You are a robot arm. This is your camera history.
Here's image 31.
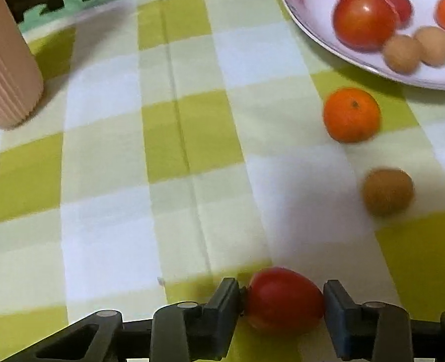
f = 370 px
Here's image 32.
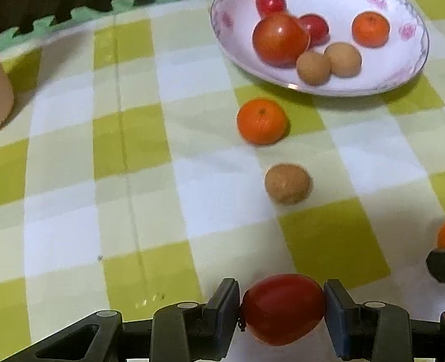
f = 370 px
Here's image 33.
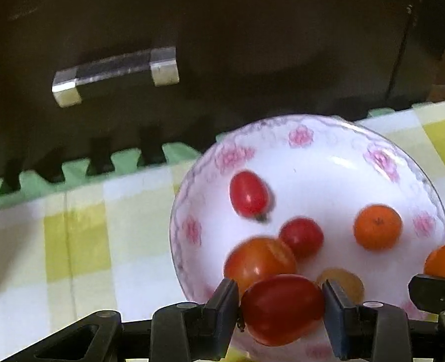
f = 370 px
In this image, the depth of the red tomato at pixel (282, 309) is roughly 0.136 meters.
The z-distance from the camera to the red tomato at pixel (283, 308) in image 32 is 0.135 meters.
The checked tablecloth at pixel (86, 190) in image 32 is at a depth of 0.245 meters.
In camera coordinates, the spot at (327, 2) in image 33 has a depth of 0.237 meters.
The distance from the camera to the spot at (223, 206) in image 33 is 0.264 meters.
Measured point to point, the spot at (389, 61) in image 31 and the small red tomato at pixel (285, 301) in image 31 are 0.166 meters apart.
